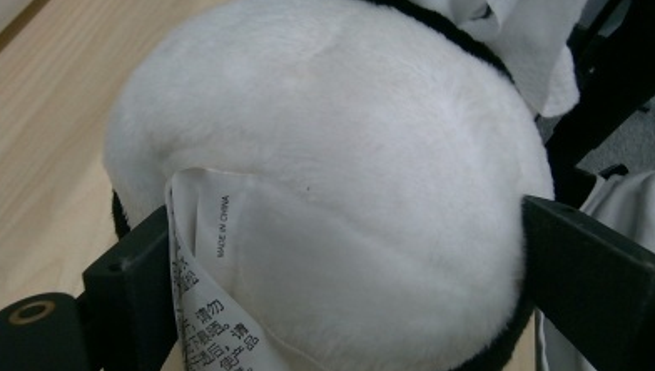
Input: What's the distance to the point at x=244, y=104 from the camera position? Reply in plain English.
Output: From the viewpoint of this photo, the point at x=244, y=104 is 0.070 meters away.
Input: Judging from the image, how far is the point at x=171, y=254 from the sewn-in care label at x=213, y=318? Reply in plain English.
Output: The segment joining the point at x=171, y=254 and the sewn-in care label at x=213, y=318 has a length of 0.015 meters.
Input: Where along the depth axis is the sewn-in care label at x=213, y=318, counting from the camera? Reply in plain English.
Output: From where the picture was taken, the sewn-in care label at x=213, y=318 is about 0.066 meters away.
Input: Does the point at x=44, y=241 appear deeper in the image than the point at x=181, y=249?
Output: yep
Input: Could you tell me how far apart the point at x=40, y=258 and the point at x=181, y=249 really are? Reply in plain English.
Output: From the point at x=40, y=258 to the point at x=181, y=249 it is 0.147 meters.
Input: Find the distance between the point at x=187, y=82 and the camera. Reply in plain English.
Output: The camera is separated from the point at x=187, y=82 by 0.074 meters.
Input: Between the point at x=503, y=318 and the point at x=40, y=258, which is further from where the shot was taken? Reply in plain English.
Output: Measured from the camera, the farther of the point at x=40, y=258 and the point at x=503, y=318 is the point at x=40, y=258.
